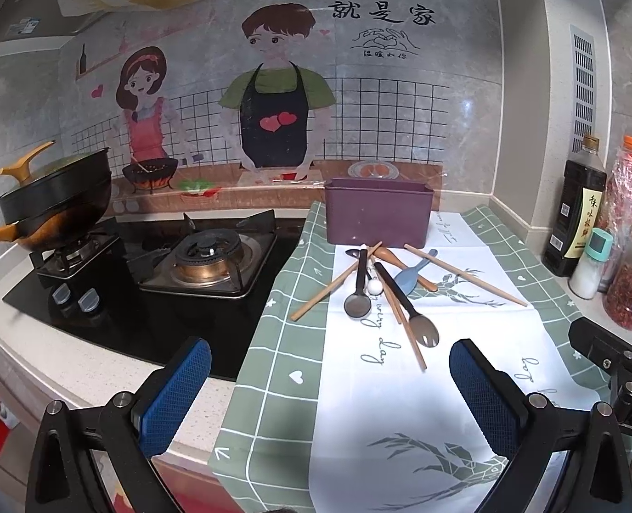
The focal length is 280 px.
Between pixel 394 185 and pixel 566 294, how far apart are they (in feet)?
1.22

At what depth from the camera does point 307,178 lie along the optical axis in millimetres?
654

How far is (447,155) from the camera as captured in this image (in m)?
0.58

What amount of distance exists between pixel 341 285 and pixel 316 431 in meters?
0.23

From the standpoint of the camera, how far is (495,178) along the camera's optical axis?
1.914ft

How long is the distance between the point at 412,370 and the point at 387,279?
15.3cm

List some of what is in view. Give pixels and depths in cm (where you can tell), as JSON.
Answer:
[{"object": "green-and-white cloth", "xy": [282, 358], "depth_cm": 27.5}, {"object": "purple holder box", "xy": [379, 215], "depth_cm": 46.8}, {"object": "lidded black wok", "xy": [57, 202]}, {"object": "blue spoon", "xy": [409, 277], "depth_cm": 38.7}, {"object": "wooden spoon", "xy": [392, 257], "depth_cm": 45.4}, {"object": "gas stove", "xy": [204, 261], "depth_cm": 40.7}]

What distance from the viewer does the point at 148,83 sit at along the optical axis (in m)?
0.55

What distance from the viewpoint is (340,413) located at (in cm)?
22.6

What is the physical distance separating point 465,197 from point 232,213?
57.9cm

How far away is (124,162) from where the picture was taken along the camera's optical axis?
26.53 inches

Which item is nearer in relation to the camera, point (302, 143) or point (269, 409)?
point (269, 409)

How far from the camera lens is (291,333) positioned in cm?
31.0

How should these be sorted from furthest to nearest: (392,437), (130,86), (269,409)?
(130,86), (269,409), (392,437)

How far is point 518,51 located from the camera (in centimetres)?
36.2

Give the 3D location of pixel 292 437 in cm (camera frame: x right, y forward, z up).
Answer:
(-2.2, 20.3, -15.3)

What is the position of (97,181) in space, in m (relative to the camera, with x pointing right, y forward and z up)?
(-0.507, 0.492, 0.169)
